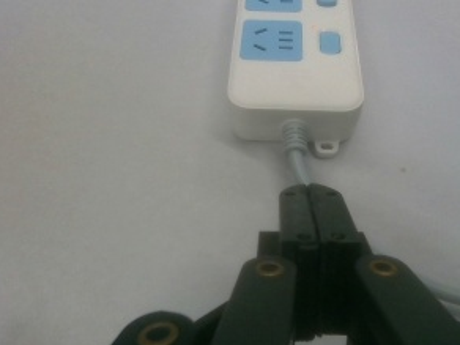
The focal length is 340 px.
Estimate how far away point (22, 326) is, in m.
0.15
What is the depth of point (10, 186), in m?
0.18
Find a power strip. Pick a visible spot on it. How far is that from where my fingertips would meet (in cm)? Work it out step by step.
Where the fingertips would meet: at (303, 215), depth ≈ 11.2 cm
Power strip: at (295, 77), depth ≈ 17.9 cm
Forward = object depth - fingertip depth = 17.9 - 11.2 = 6.7 cm
Right of the fingertips ≈ 0.1 cm
Down from the fingertips ≈ -6.7 cm
Straight-line distance = √(forward² + right² + down²) = √(6.7² + 0.1² + (-6.7)²) = 9.5 cm
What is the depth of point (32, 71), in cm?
21.6
